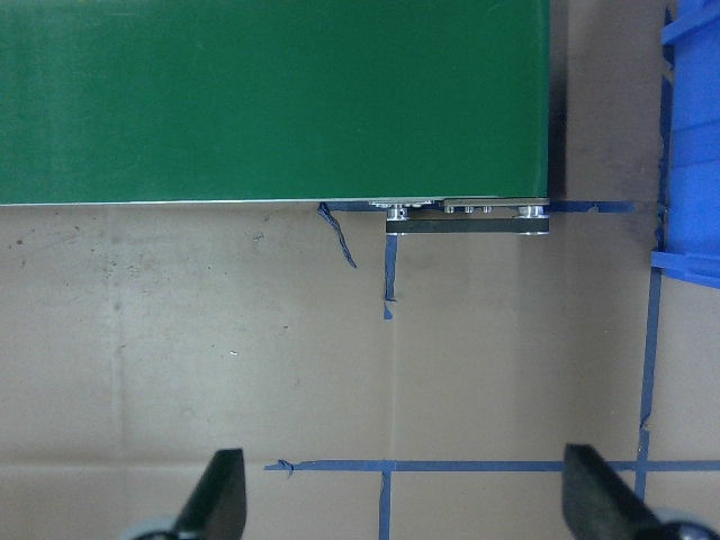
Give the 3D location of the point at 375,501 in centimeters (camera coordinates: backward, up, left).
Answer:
(-48.4, -21.9, -0.8)

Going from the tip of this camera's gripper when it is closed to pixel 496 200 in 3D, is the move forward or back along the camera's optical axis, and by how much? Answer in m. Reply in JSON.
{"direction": "forward", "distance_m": 0.227}

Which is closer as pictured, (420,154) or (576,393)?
(420,154)

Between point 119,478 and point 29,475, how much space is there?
85 millimetres

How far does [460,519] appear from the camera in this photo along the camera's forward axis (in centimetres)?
48.7

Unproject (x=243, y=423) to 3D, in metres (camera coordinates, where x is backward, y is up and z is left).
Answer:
(-0.477, -0.144, 0.113)

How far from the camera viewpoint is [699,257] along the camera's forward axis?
0.397 metres

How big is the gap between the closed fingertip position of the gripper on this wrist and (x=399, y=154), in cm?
26.8

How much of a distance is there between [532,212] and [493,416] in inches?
7.85

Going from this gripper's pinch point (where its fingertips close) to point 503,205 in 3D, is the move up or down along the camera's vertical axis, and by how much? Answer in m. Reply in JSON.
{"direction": "up", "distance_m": 0.105}

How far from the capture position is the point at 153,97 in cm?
38.2

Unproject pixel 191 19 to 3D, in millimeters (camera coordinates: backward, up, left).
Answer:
(-377, 179, 127)

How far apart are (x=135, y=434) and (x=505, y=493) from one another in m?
0.347

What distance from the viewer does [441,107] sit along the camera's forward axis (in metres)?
0.384

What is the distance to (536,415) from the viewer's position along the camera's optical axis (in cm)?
47.7

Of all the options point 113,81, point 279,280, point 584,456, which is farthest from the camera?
point 279,280

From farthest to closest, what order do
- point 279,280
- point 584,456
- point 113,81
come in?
point 279,280 > point 113,81 > point 584,456

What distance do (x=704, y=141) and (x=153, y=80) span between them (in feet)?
1.387

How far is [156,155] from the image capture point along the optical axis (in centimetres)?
38.5

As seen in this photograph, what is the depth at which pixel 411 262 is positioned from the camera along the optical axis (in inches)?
18.21

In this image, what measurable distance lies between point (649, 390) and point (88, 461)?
20.53 inches

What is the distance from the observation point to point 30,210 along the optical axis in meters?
0.457

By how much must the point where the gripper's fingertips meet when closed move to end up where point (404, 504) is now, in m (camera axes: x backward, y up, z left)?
(-0.325, -0.162, -0.024)

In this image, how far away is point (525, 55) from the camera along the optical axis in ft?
1.249

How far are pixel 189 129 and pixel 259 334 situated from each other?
186mm

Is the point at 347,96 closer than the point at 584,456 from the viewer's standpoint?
No

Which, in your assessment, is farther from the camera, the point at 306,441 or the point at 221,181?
the point at 306,441
